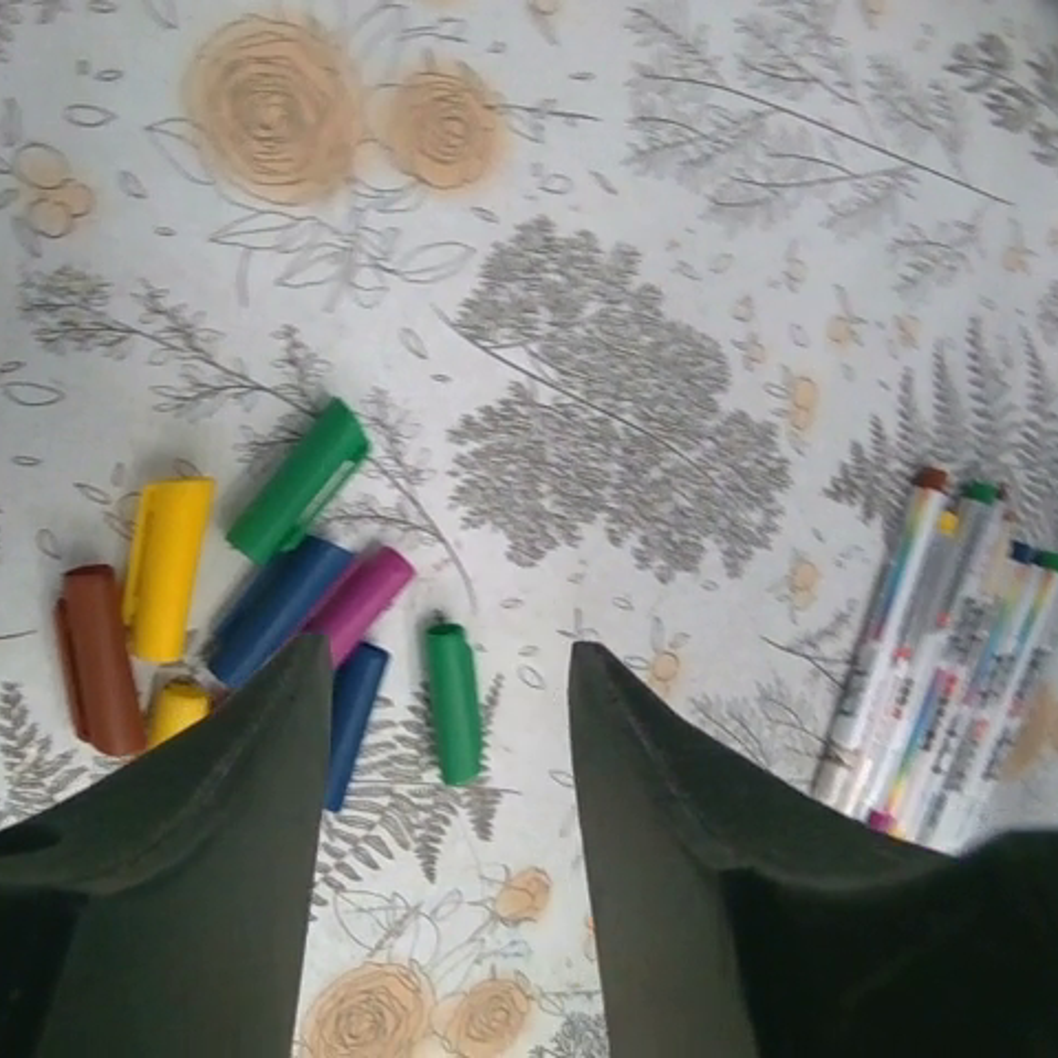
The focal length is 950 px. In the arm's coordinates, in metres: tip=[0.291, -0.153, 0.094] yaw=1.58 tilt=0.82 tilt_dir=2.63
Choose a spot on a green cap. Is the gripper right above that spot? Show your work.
Green cap: pixel (325, 457)
Spot straight below the gripper: (295, 563)
Gap right in the picture: about 0.008 m
Gap up in the picture: about 0.024 m
Picture right, in the arm's axes = (cos(yaw), sin(yaw)) = (cos(1.58), sin(1.58)) = (-0.009, 1.000)
Picture up, in the arm's axes = (-sin(yaw), cos(yaw)) = (-1.000, -0.009)
Move = gap right * picture right + gap up * picture up = 0.008 * (-0.009, 1.000) + 0.024 * (-1.000, -0.009) = (-0.024, 0.008) m
Target = tip + move = (0.291, -0.153) + (-0.024, 0.008) = (0.267, -0.145) m
Length of the move = sqrt((-0.024)^2 + 0.008^2) = 0.025 m
Lined up (within 0.02 m)? 0.025 >= 0.02, so no
